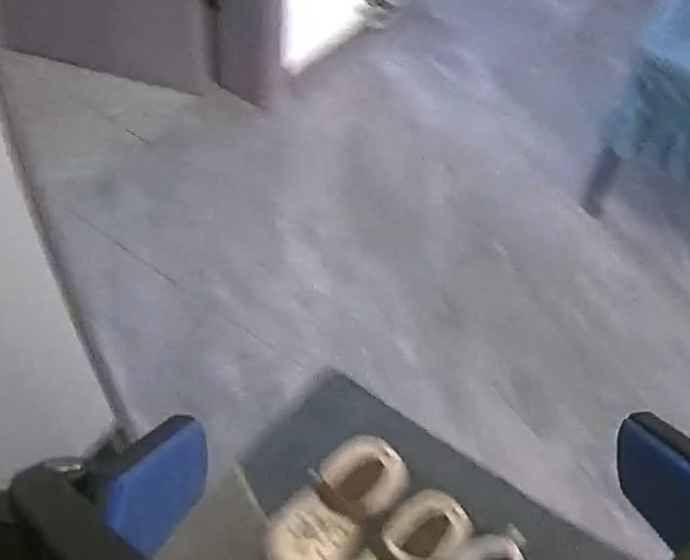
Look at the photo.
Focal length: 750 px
From the viewpoint of this photo, the surface at column 617, row 558 is 102 centimetres away.
A string stretched from the surface at column 279, row 348 to the surface at column 420, row 320 would measure 25 centimetres.
The nearer to the camera, of the surface at column 569, row 446 and the surface at column 292, row 549, is the surface at column 292, row 549.
In the comparison between the surface at column 38, row 427 and the surface at column 420, row 320, the closer to the camera is the surface at column 38, row 427.
